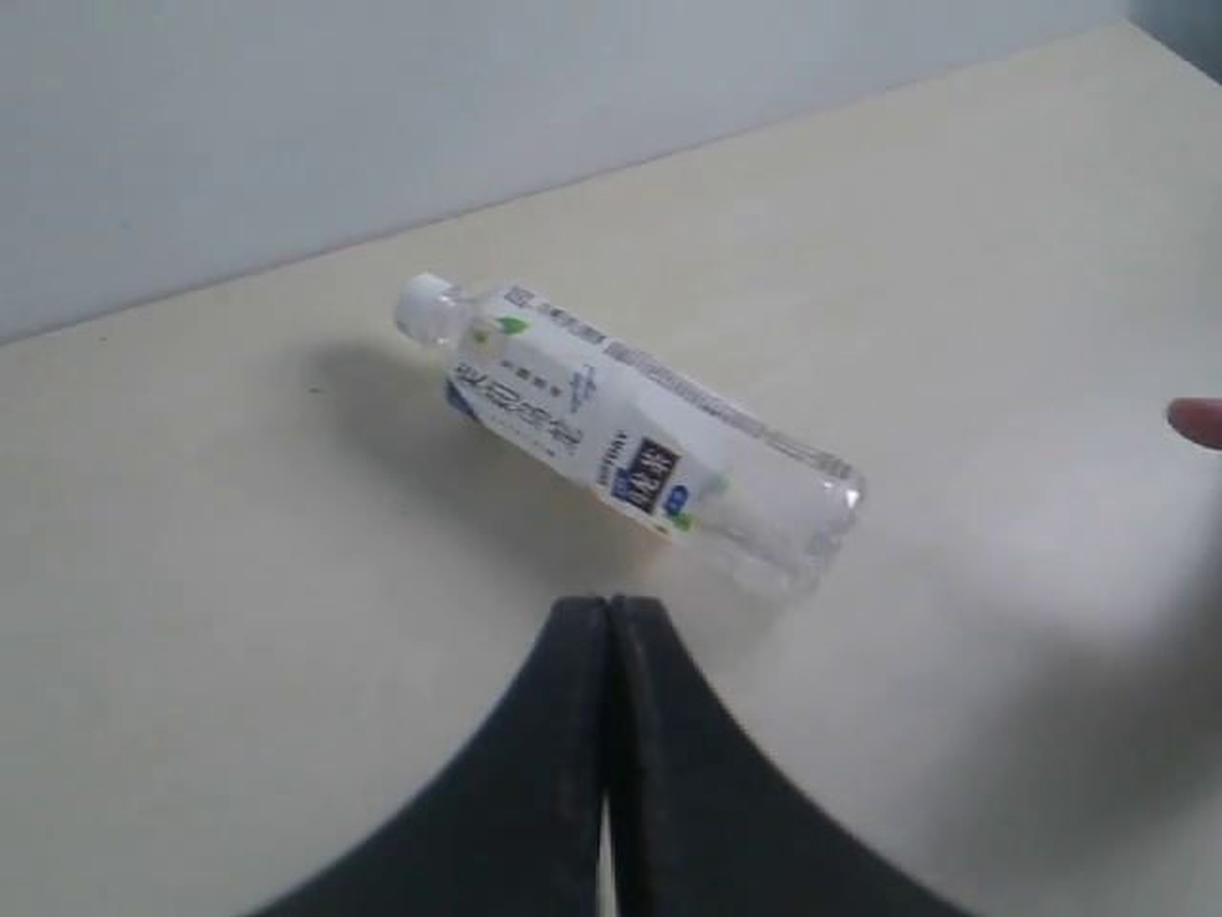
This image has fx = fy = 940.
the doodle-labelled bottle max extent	0.210 meters
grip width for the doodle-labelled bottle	0.058 meters
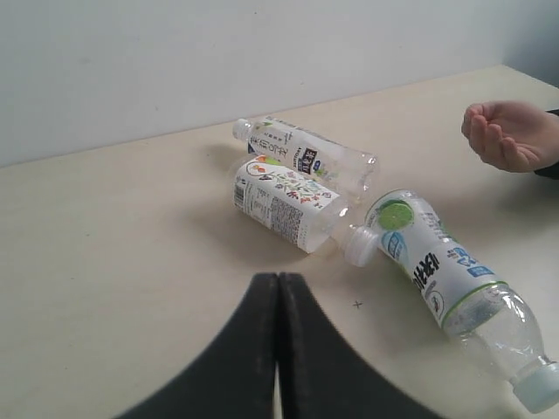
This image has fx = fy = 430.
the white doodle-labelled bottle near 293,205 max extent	0.173 meters
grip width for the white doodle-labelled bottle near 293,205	0.068 meters
